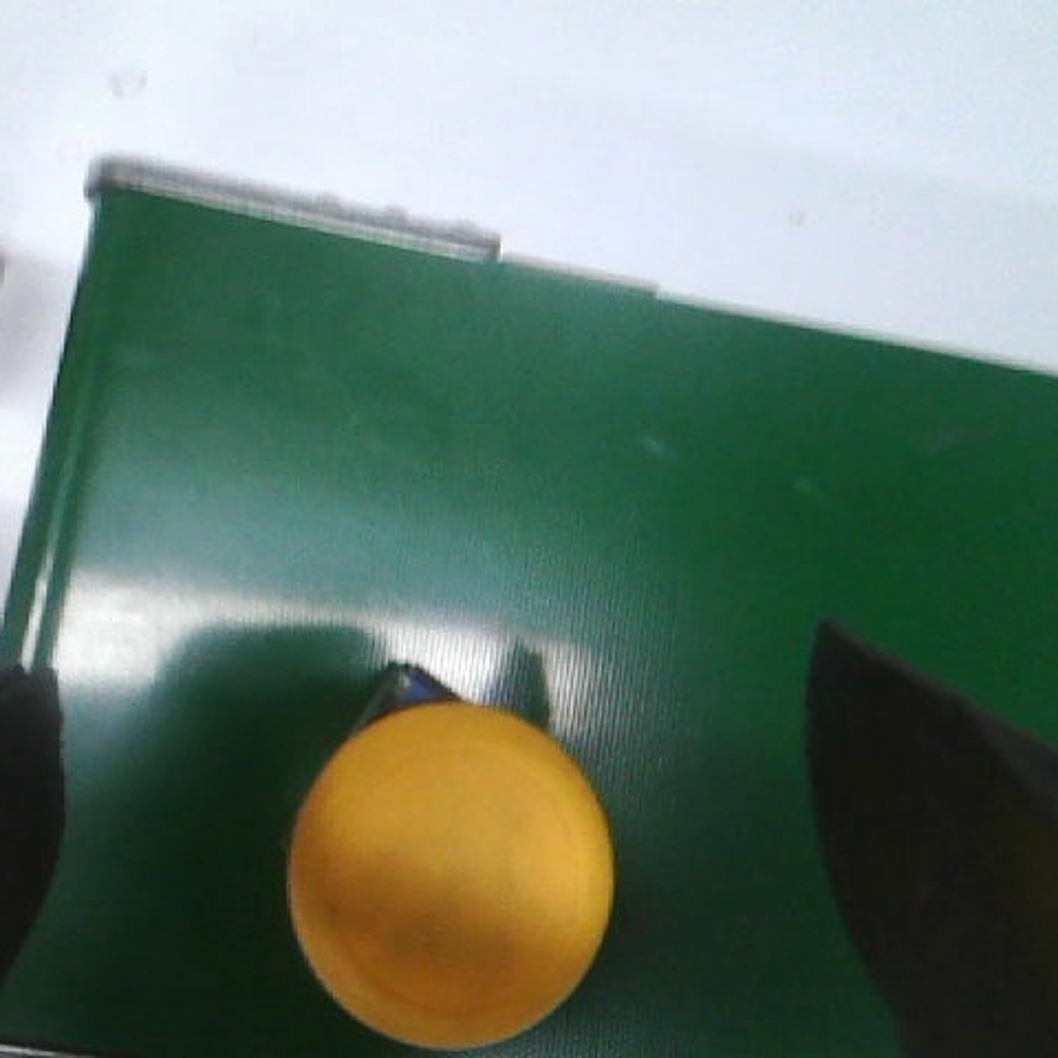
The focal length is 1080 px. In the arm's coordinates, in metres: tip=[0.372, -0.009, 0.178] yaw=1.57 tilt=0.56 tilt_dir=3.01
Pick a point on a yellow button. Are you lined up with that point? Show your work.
Yellow button: pixel (452, 876)
Going straight down, the gripper lands at: (421, 788)
Gap right in the image ≈ 0.004 m
Gap up in the image ≈ -0.009 m
Image right, in the arm's axes = (cos(yaw), sin(yaw)) = (cos(1.57), sin(1.57)) = (0.001, 1.000)
Image up, in the arm's axes = (-sin(yaw), cos(yaw)) = (-1.000, 0.001)
Move = gap right × image right + gap up × image up = 0.004 × (0.001, 1.000) + (-0.009) × (-1.000, 0.001) = (0.009, 0.004) m
Goal = tip + move = (0.372, -0.009) + (0.009, 0.004) = (0.381, -0.005) m
Distance to move = √(0.009² + 0.004²) = 0.010 m
Lined up (within 0.02 m)? 0.010 < 0.02, so yes
